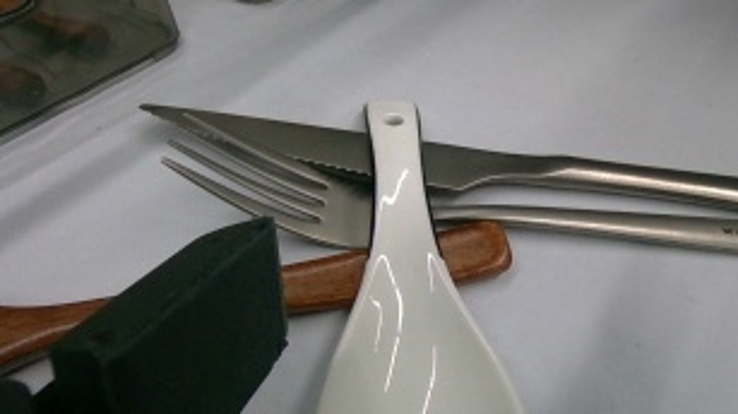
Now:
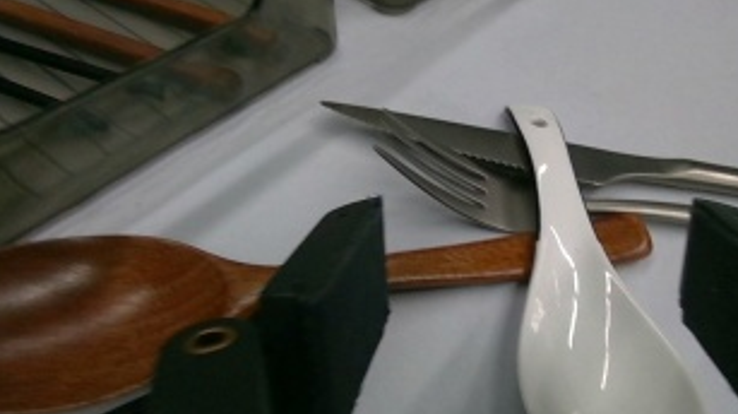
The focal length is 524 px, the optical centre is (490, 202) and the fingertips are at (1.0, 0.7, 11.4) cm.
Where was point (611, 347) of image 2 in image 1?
[435, 385]
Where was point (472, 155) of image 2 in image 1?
[310, 160]
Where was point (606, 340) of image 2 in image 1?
[432, 376]
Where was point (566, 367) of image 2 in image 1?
out of view
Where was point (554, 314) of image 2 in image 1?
[371, 350]
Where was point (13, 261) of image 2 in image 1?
out of view
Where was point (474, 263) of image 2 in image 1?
[293, 289]
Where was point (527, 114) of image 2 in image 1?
[383, 111]
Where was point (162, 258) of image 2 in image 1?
out of view
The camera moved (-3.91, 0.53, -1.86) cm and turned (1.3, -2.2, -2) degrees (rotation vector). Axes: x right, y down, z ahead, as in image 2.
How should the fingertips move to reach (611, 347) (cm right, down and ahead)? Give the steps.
Same point in image 1: (435, 385)
Lens distortion: small
Without the rotation = (435, 385) rotated by (-1.3, 2.2, 2) degrees = (448, 396)
Shift in x = 448 - 611 = -163 px
Pixels from centre = 448 - 490 = -42 px
Depth = (focal length · move right - pixels from centre · move ahead) / shift = (524 · (-3.91) - (-42) · (-1.86)) / (-163) = (-2048.84 - 78.12) / (-163) = -2126.96 / (-163) = 13.0 cm
Right of the camera = (x - centre x) · depth / focal length = (611 - 490) · 13.0 / 524 = 3.0 cm
Down from the camera = (y - centre y) · depth / focal length = (347 - 202) · 13.0 / 524 = 3.6 cm
From the fingertips = (right, down, depth) - fingertips = (3.0, 3.6, 13.0) - (1.0, 0.7, 11.4) = (2.0, 2.9, 1.6) cm
Between the fingers? no
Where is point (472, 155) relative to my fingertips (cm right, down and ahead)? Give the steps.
Same point in image 1: (310, 160)
Lens distortion: small
Without the rotation = (310, 160) rotated by (-1.3, 2.2, 2) degrees = (334, 167)
Shift in x = 334 - 472 = -138 px
Pixels from centre = 334 - 490 = -156 px
Depth = (focal length · move right - pixels from centre · move ahead) / shift = (524 · (-3.91) - (-156) · (-1.86)) / (-138) = (-2048.84 - 290.16) / (-138) = -2339 / (-138) = 16.9 cm
Right of the camera = (x - centre x) · depth / focal length = (472 - 490) · 16.9 / 524 = -0.6 cm
Down from the camera = (y - centre y) · depth / focal length = (155 - 202) · 16.9 / 524 = -1.5 cm
From the fingertips = (right, down, depth) - fingertips = (-0.6, -1.5, 16.9) - (1.0, 0.7, 11.4) = (-1.6, -2.2, 5.5) cm
Between the fingers? no
